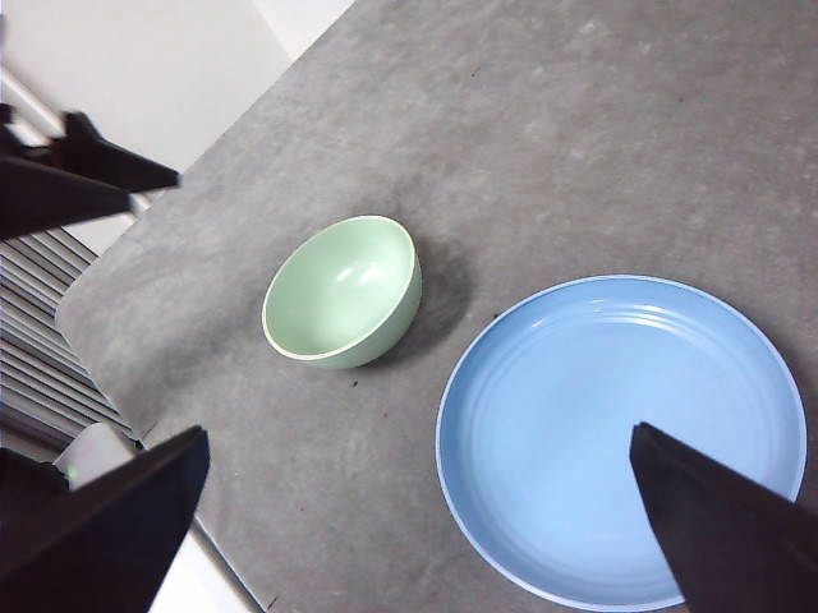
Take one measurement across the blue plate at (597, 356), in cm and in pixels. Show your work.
Real size ≈ 19.6 cm
Edges: (482, 556), (744, 318)
Size in pixels = √((744 - 482)² + (556 - 318)²) = 354 px
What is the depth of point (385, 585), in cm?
35.1
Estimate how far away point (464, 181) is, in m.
0.527
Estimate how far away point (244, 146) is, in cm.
74.6
